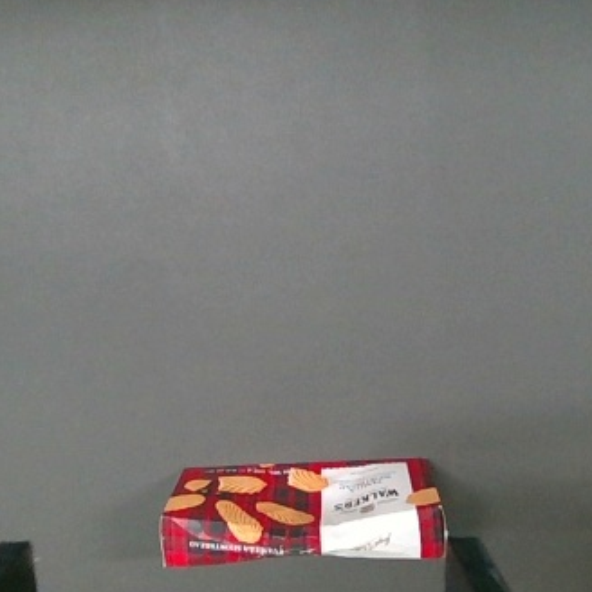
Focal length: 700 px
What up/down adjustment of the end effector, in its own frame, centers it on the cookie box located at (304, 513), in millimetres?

down 155 millimetres

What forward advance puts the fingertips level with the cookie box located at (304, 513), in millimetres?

352 millimetres

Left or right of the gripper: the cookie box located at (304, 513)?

right

